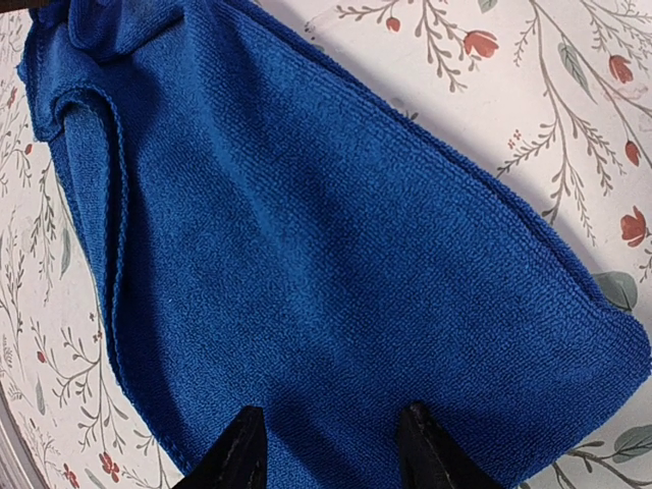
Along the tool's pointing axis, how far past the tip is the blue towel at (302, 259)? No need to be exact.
2 cm
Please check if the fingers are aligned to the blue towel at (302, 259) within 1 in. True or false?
false
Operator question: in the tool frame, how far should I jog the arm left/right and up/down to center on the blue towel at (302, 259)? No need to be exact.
left 1 cm; up 4 cm
